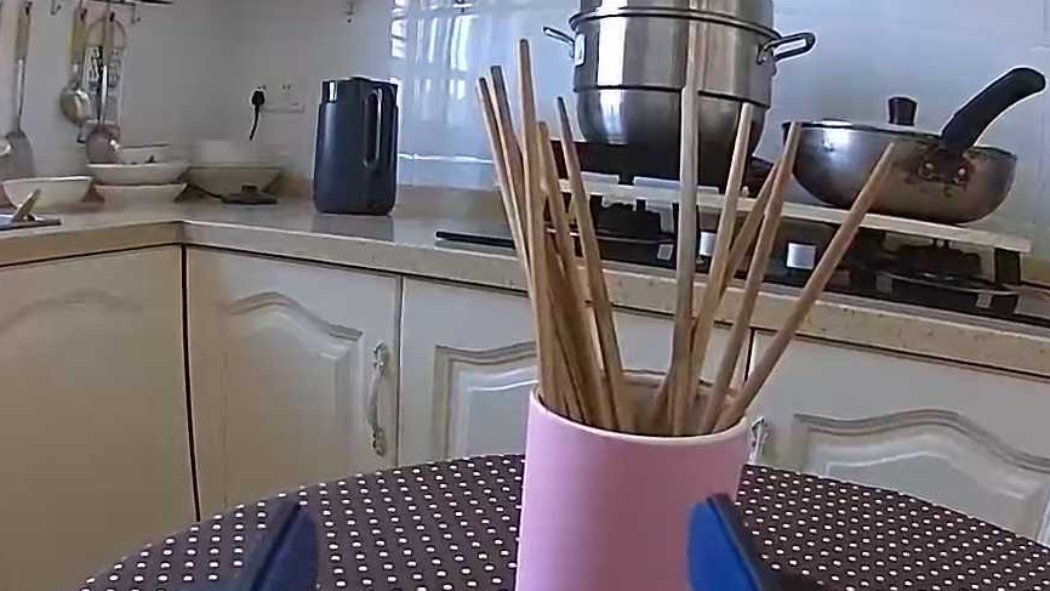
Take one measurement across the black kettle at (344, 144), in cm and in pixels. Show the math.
True size ≈ 13.9 cm
Endpoints: (315, 144), (396, 146)
Size in the image = √((396 − 315)² + (146 − 144)²) = 81 px
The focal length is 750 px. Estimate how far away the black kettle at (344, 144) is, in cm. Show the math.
Depth = focal length × true size / size in the image = 750 × 13.9 / 81 = 128.7 cm
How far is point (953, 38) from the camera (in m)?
1.010
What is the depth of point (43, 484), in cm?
87.8
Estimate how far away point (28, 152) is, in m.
1.291
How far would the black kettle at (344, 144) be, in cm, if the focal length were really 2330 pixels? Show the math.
Depth = focal length × true size / size in the image = 2330 × 13.9 / 81 = 399.8 cm
